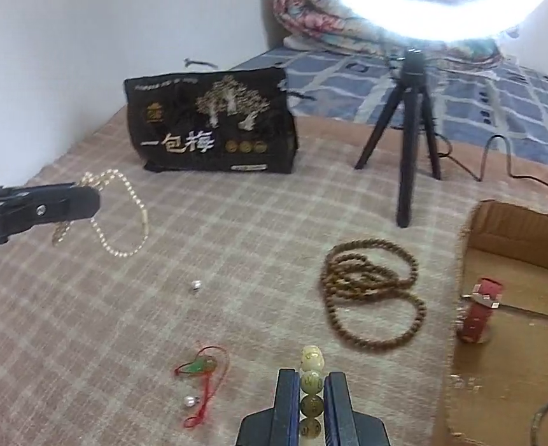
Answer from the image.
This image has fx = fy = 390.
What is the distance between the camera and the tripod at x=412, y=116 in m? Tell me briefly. Depth: 0.411 metres.
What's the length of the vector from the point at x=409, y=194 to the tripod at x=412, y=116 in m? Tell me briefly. approx 0.092 metres
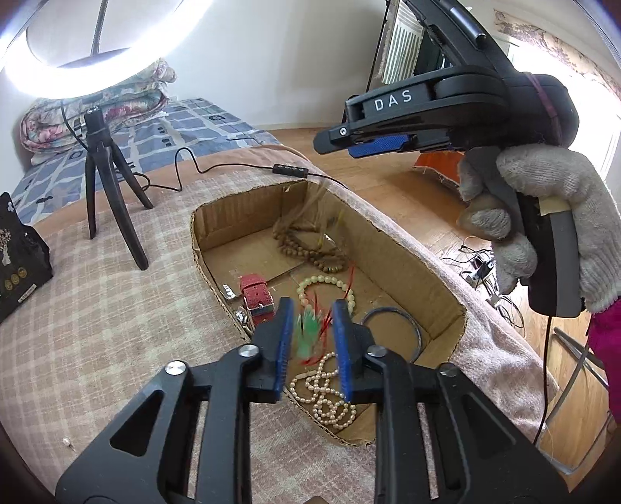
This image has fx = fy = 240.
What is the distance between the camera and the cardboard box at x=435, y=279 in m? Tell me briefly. Depth: 0.213 metres.
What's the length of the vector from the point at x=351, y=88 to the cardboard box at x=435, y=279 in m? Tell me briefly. approx 2.170 metres
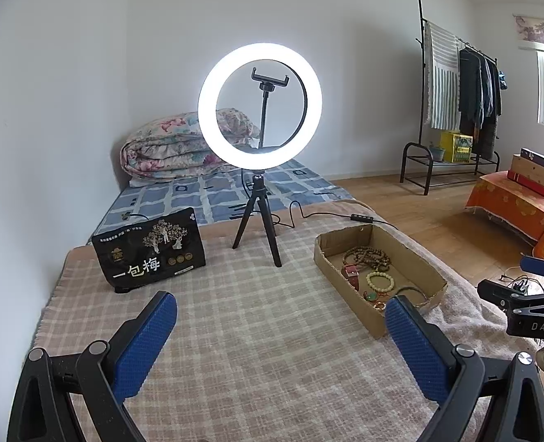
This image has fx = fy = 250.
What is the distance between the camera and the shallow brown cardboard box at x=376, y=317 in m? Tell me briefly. Depth: 0.344 metres.
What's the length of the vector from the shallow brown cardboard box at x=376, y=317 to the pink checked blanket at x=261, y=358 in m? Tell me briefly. approx 0.187 metres
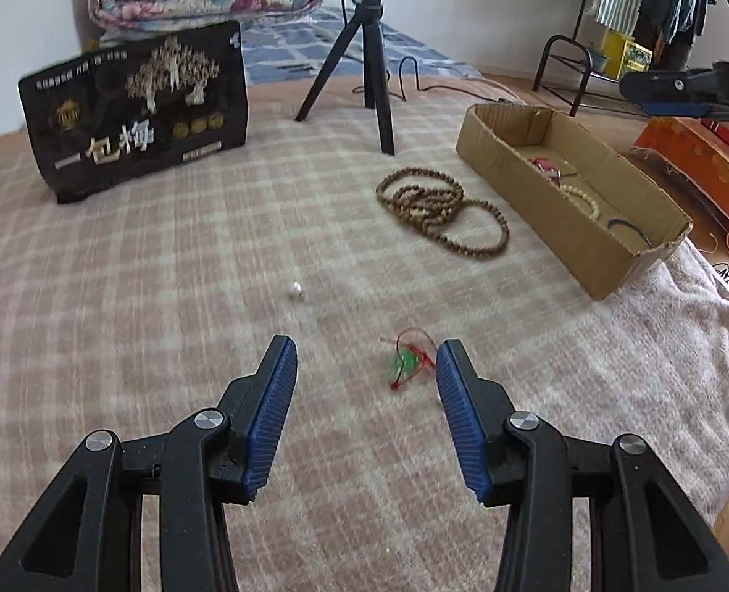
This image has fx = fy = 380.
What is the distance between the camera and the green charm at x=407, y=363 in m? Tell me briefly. Depth: 0.240 metres.
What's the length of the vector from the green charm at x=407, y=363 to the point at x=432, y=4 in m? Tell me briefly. approx 1.887 metres
